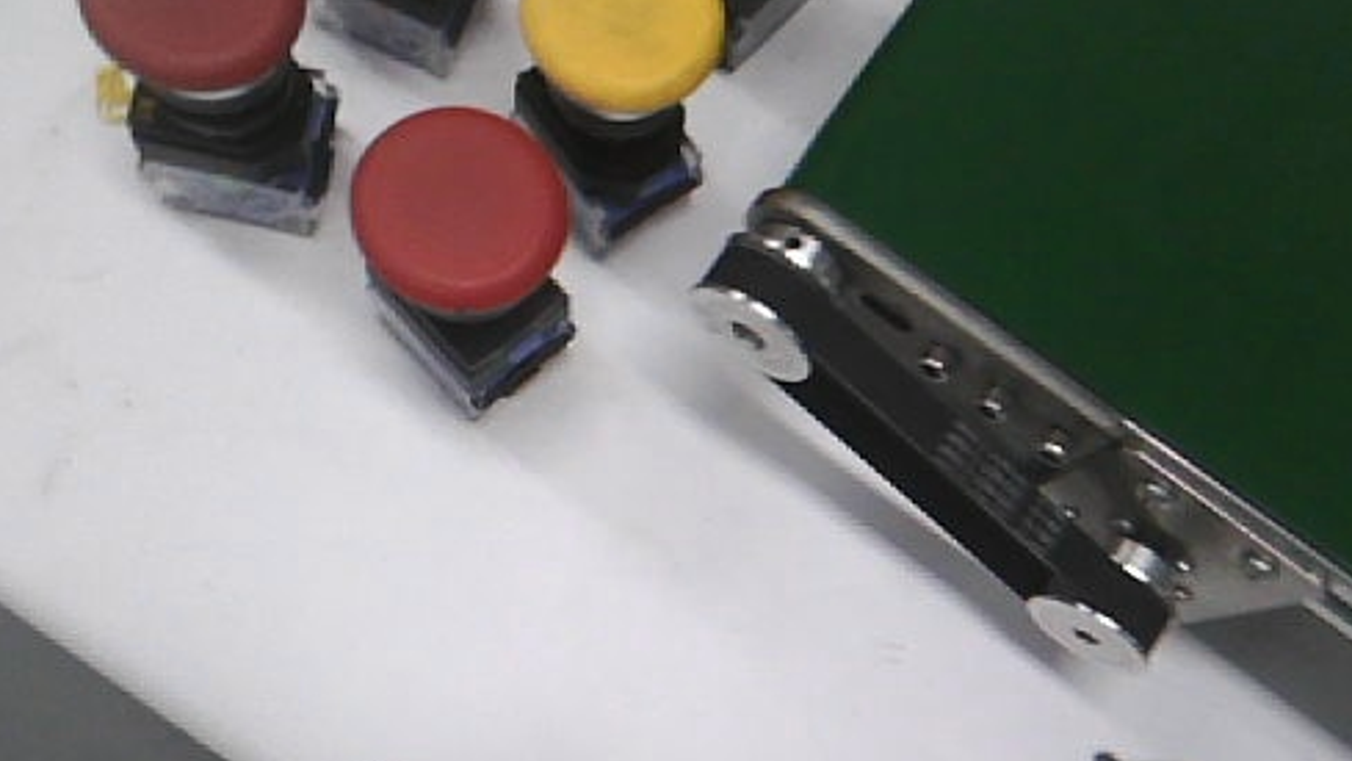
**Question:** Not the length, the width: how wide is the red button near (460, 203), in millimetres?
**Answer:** approximately 38 millimetres

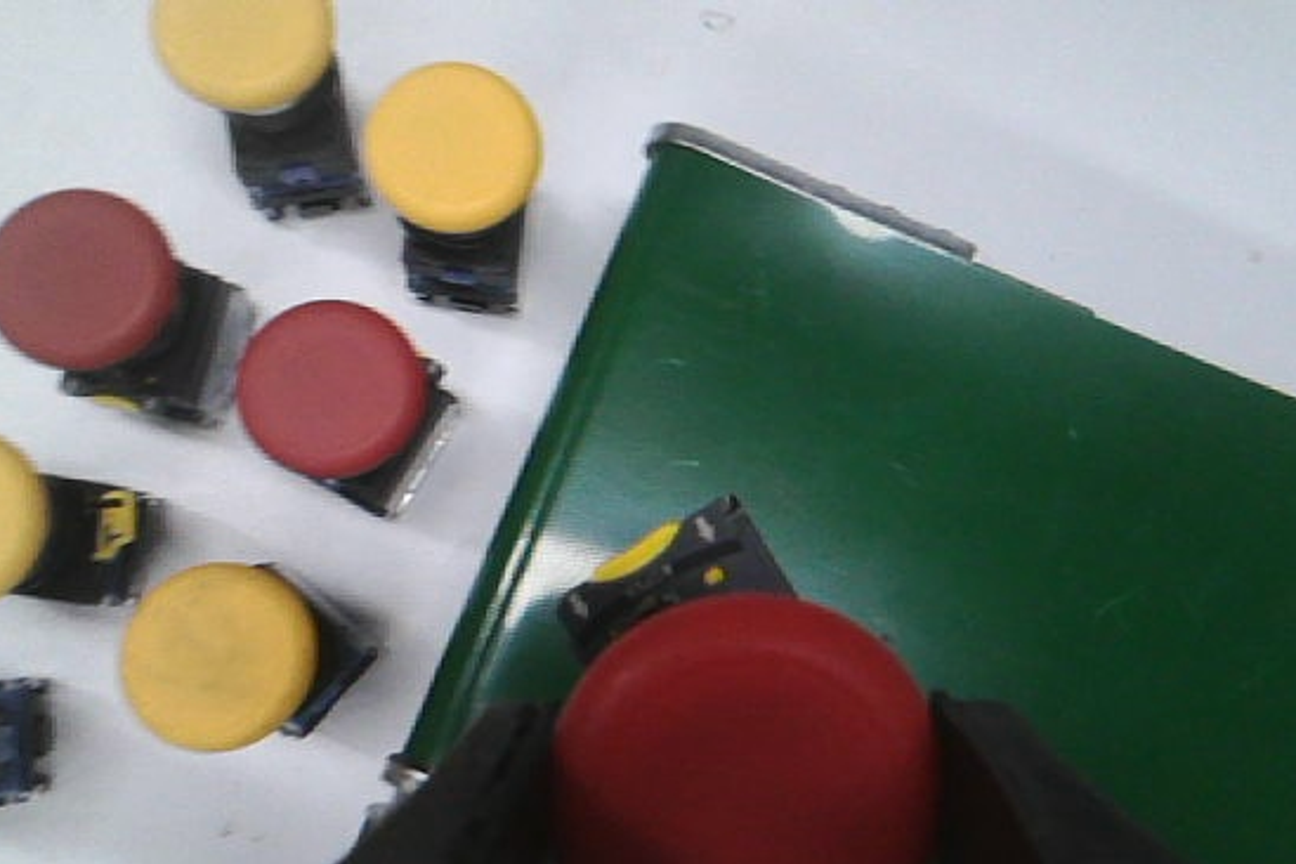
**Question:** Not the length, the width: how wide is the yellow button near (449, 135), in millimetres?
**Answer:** approximately 37 millimetres

